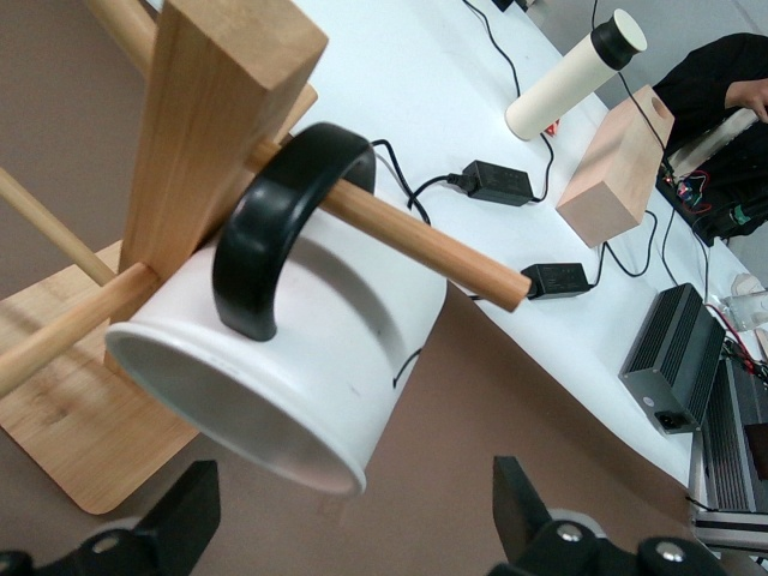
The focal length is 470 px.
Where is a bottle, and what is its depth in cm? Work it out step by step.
Pixel: (576, 71)
Edge pixels: (561, 61), (588, 94)
Apparent span = sqrt((588 - 561)^2 + (94 - 61)^2) = 43 px
Physical span ≈ 6.5 cm
Distance from the camera = focal length * physical span / apparent span = 470 * 6.5 / 43 = 71.0 cm
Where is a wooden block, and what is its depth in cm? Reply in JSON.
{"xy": [616, 167], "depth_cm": 73.9}
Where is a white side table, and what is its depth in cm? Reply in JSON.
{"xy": [480, 108], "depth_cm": 75.2}
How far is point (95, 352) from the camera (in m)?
0.346
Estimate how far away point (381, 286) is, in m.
0.145
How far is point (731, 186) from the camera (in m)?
1.407
